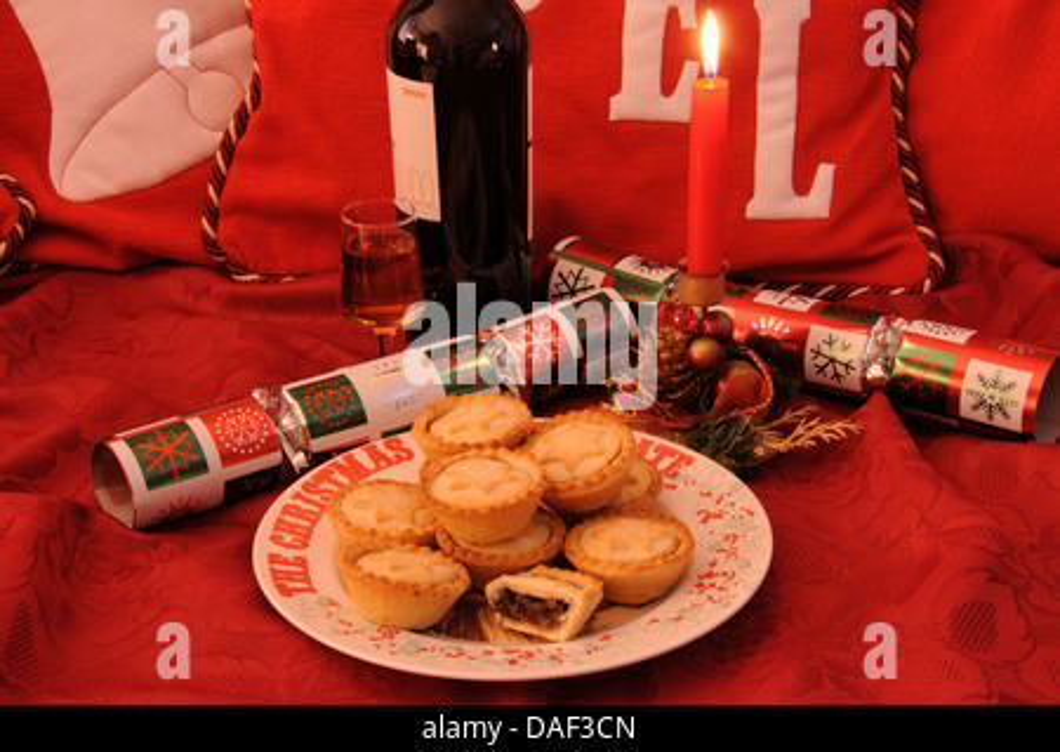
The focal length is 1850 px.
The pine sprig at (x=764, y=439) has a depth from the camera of 1.016 metres.
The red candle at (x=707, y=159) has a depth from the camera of 0.990 metres.
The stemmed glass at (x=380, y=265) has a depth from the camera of 1.070 metres.
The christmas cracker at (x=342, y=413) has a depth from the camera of 1.019 metres.
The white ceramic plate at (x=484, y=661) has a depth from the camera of 0.846 metres.
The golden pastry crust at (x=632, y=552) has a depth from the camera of 0.897 metres.
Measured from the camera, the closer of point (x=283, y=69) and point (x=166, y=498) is point (x=166, y=498).
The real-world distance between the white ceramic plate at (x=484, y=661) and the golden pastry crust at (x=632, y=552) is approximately 0.098 metres.
